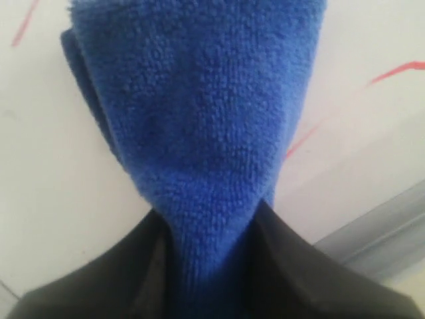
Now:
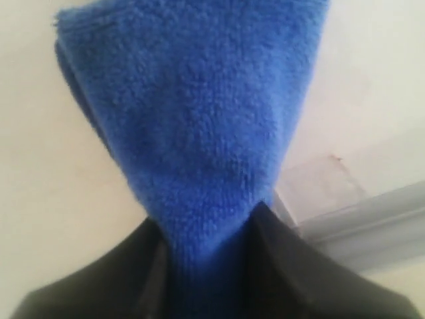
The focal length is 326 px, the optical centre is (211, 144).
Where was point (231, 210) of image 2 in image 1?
moved
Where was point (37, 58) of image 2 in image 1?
out of view
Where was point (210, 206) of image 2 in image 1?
moved
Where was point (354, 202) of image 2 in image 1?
out of view
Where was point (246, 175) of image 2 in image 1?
moved
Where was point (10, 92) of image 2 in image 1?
out of view
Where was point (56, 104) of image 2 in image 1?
out of view
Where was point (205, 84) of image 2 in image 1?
moved
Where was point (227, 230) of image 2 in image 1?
moved
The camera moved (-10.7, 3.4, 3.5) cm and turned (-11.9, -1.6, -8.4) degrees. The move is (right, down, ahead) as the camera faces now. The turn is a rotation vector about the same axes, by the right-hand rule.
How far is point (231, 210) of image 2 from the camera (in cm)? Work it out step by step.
In image 1: it moved, so can't triangulate
Depth by eye ≈ 9.2 cm
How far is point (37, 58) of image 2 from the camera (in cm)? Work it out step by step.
In image 1: out of view, so can't triangulate
Depth by eye ≈ 12.8 cm
